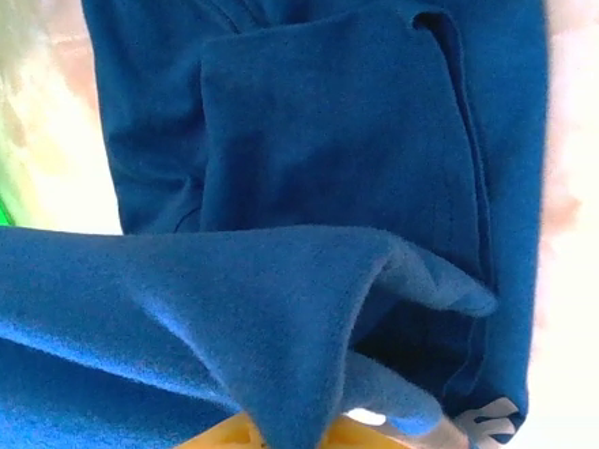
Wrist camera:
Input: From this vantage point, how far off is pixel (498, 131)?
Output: approx. 157 millimeters
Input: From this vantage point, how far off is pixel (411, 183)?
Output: approx. 177 millimeters
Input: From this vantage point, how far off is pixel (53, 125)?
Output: approx. 359 millimeters
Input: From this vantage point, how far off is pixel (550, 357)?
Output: approx. 179 millimeters
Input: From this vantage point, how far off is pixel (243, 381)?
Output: approx. 89 millimeters
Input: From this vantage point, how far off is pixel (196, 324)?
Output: approx. 102 millimeters
